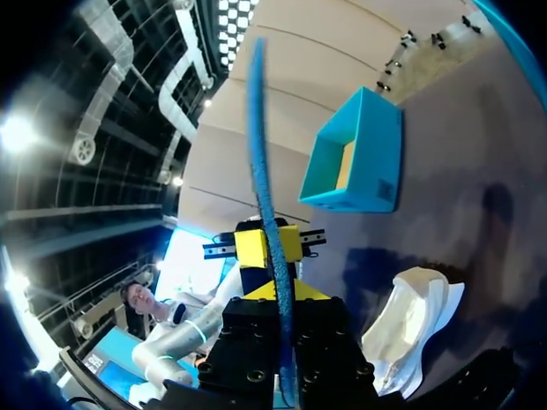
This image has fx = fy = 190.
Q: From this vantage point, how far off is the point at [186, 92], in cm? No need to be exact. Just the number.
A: 445
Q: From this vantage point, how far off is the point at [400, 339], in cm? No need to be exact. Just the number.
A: 18
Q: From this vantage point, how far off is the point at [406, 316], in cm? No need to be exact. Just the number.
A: 20
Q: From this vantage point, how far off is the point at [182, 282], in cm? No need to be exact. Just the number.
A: 162
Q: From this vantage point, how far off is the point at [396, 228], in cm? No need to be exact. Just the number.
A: 34
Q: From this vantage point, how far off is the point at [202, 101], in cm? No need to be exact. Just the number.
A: 519
